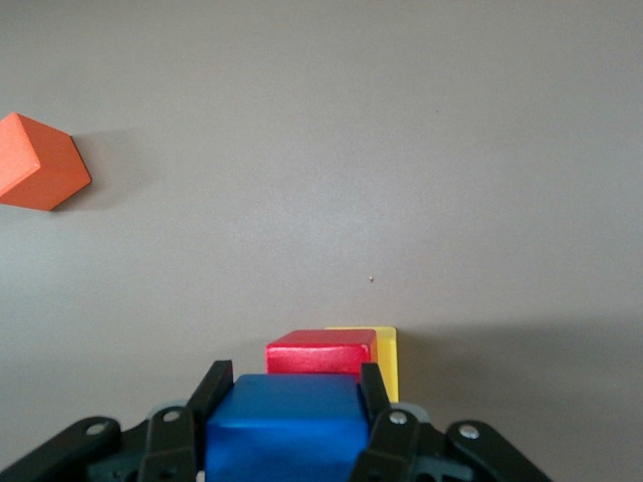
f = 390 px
Out of the blue block at pixel (283, 429) and the point at (269, 372), closest to the camera is the blue block at pixel (283, 429).
The distance of the yellow cube at pixel (387, 356) from the red block at pixel (320, 356) is about 6 cm.
The depth of the yellow cube at pixel (387, 356) is 22 cm.
